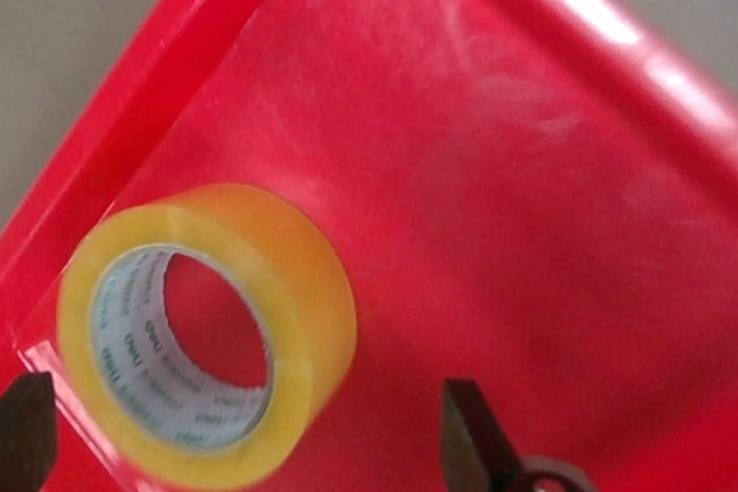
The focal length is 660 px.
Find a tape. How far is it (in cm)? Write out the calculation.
Pixel: (201, 431)
Opposite edges: (104, 429), (312, 222)
Size in pixels = √((312 - 104)² + (429 - 222)²) = 293 px
Physical size ≈ 12.1 cm
Depth = focal length · physical size / size in pixels = 660 · 12.1 / 293 = 27.3 cm
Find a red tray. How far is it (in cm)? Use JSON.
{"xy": [562, 223], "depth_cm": 23.1}
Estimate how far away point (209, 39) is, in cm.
26.6
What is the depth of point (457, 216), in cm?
24.6
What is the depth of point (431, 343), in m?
0.257
